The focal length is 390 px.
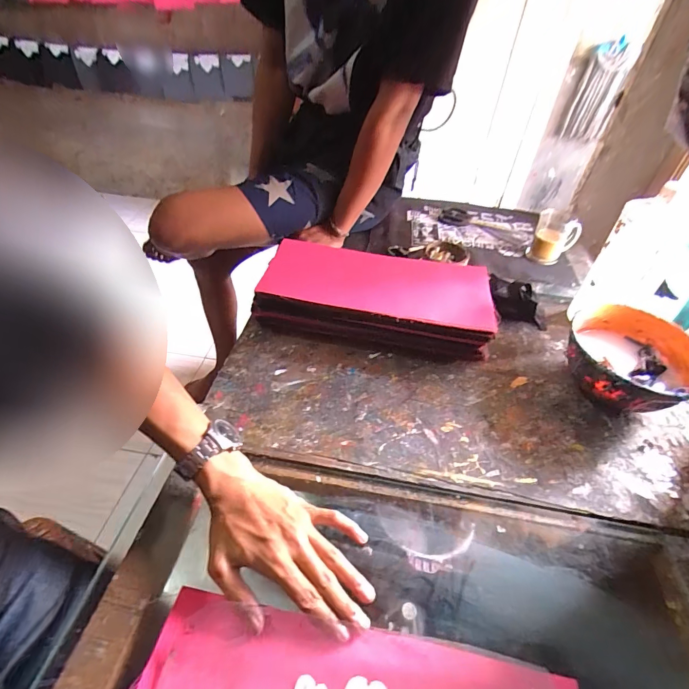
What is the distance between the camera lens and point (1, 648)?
322 mm

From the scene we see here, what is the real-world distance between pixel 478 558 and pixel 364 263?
17.58 inches

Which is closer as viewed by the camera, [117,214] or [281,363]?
[281,363]

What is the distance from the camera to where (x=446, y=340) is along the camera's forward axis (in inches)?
22.00

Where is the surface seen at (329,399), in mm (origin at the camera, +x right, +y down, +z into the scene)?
(-20, 73, 518)

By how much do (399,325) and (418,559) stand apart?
0.30 meters

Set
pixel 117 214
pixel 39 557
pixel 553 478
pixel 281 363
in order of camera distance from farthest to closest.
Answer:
pixel 117 214 → pixel 281 363 → pixel 553 478 → pixel 39 557

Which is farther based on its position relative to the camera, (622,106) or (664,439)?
(622,106)

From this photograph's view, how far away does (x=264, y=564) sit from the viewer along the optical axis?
34.1cm

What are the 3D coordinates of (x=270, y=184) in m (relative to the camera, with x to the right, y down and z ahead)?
(-0.129, -0.280, 0.680)

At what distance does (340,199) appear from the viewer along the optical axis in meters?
0.72

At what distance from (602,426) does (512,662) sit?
31.1cm

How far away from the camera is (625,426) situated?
50.8 centimetres

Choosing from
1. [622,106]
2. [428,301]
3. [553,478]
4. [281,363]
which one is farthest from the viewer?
[622,106]

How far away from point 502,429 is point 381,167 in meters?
0.45

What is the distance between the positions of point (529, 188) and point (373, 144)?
1305 millimetres

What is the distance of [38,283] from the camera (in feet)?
6.96

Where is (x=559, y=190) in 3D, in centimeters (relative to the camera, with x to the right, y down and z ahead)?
(91.3, -65.6, 165.6)

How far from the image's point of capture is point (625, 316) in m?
0.56

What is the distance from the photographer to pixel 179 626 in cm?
33.2

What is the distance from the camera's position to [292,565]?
1.133 ft

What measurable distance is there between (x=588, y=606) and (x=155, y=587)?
0.40 m

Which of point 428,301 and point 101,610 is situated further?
point 428,301
